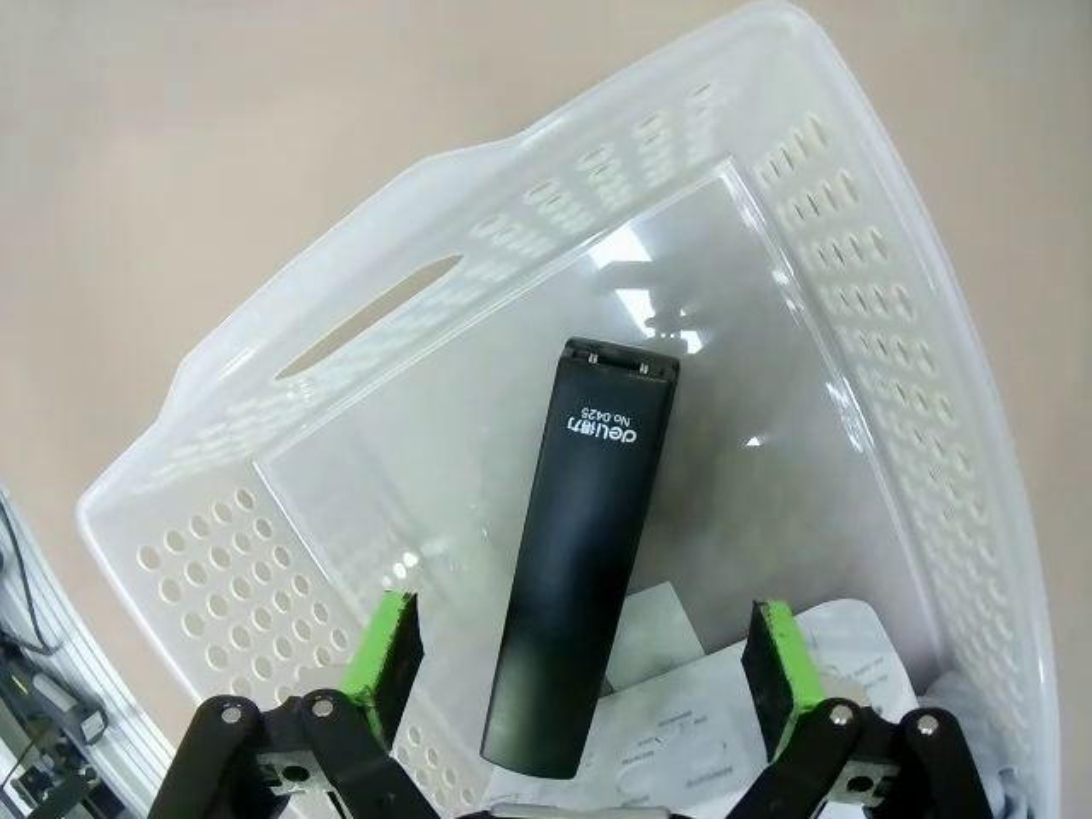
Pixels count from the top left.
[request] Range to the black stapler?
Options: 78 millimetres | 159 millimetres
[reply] 159 millimetres
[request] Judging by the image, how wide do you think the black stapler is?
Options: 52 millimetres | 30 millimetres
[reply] 30 millimetres
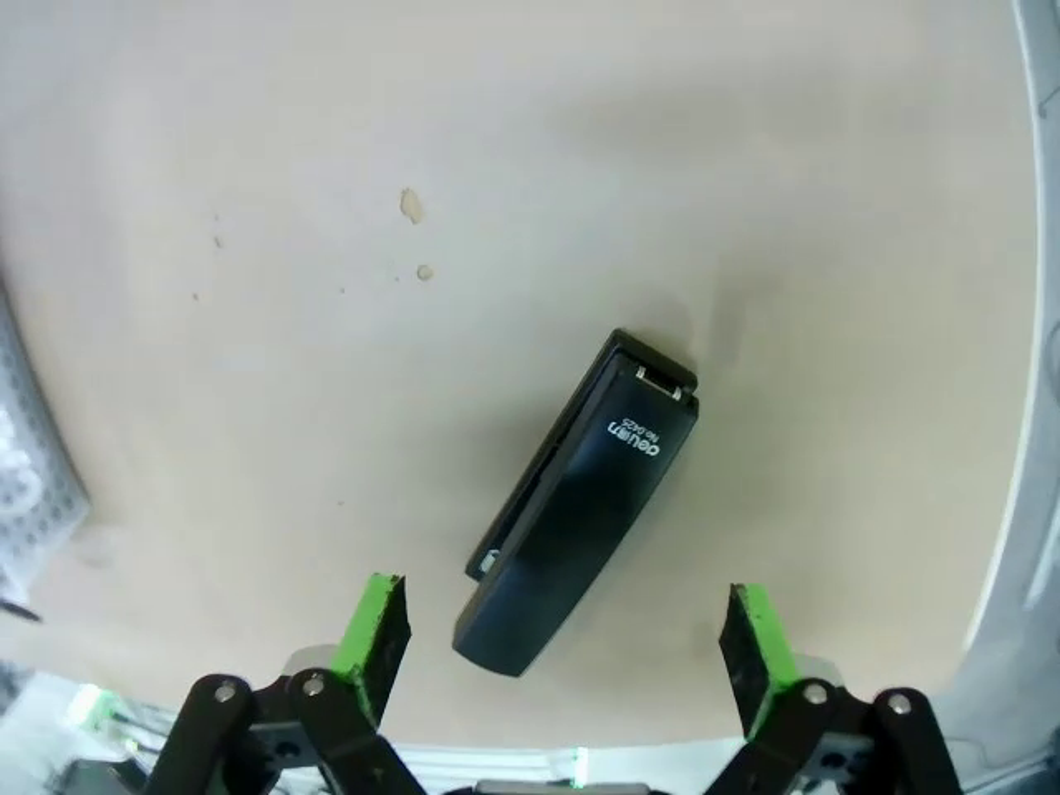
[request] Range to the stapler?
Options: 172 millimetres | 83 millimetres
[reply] 172 millimetres
